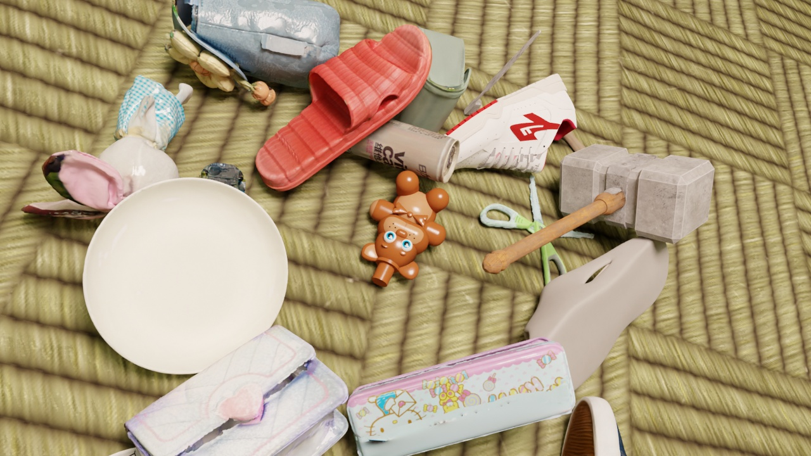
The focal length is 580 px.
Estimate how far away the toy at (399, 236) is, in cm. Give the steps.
Edges: (444, 189), (372, 282)
Real size across the line of sight ≈ 13.3 cm
Size in pixels = √((444 - 372)² + (282 - 189)²) = 118 px
Depth = focal length × real size / size in pixels = 580 × 13.3 / 118 = 65.4 cm
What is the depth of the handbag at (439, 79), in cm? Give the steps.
Edges: (450, 35), (424, 128)
Real size across the line of sight ≈ 12.1 cm
Size in pixels = √((450 - 424)² + (128 - 35)²) = 97 px
Depth = focal length × real size / size in pixels = 580 × 12.1 / 97 = 72.4 cm
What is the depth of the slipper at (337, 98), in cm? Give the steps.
Edges: (255, 162), (428, 39)
Real size across the line of sight ≈ 23.5 cm
Size in pixels = √((428 - 255)² + (162 - 39)²) = 212 px
Depth = focal length × real size / size in pixels = 580 × 23.5 / 212 = 64.3 cm
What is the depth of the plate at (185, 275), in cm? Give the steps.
Edges: (82, 275), (288, 275)
Real size across the line of sight ≈ 19.6 cm
Size in pixels = 288 - 82 = 206 px
Depth = focal length × real size / size in pixels = 580 × 19.6 / 206 = 55.2 cm
